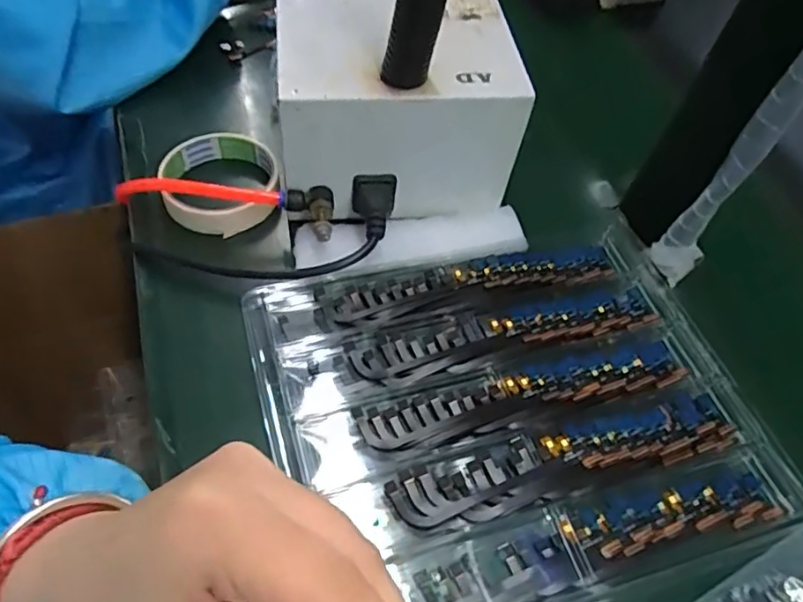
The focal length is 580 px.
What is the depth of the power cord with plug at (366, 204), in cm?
38.0
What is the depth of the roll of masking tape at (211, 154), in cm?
42.4
